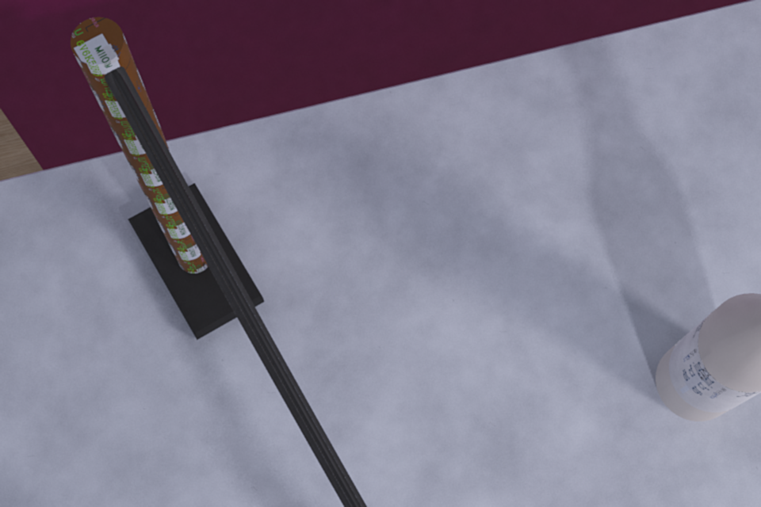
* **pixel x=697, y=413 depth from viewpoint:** 0.839m.
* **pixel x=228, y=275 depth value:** 0.587m.
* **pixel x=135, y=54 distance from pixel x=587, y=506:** 0.741m.
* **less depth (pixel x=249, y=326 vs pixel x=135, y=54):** Pixel x=249, y=326.
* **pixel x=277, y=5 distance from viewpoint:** 1.287m.
